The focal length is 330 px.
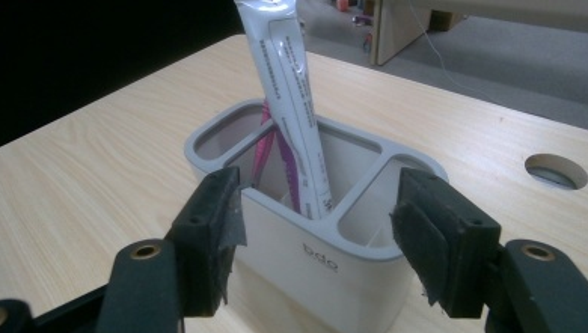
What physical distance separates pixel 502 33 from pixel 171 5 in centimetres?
194.9

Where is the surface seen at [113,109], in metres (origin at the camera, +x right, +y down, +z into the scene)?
(-0.259, -0.082, 0.466)

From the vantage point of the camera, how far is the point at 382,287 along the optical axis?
0.519 ft

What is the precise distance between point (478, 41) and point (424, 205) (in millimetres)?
2156

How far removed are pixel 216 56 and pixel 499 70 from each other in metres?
1.59

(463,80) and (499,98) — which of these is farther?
(463,80)

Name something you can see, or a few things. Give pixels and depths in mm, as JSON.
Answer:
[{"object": "grey holder", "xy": [320, 253], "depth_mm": 157}]

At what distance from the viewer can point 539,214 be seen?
281 mm

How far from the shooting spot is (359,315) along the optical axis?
185 millimetres

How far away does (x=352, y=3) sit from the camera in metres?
2.21

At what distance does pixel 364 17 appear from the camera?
2076 mm

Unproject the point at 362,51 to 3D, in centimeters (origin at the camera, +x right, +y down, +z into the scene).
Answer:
(37.9, -63.4, 182.2)

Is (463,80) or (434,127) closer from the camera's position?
(434,127)

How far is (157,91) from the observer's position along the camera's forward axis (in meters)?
0.49

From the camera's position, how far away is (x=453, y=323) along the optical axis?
0.22m

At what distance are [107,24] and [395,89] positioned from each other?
523mm

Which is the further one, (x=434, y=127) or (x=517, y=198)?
(x=434, y=127)

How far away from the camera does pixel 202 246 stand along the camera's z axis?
0.225 ft
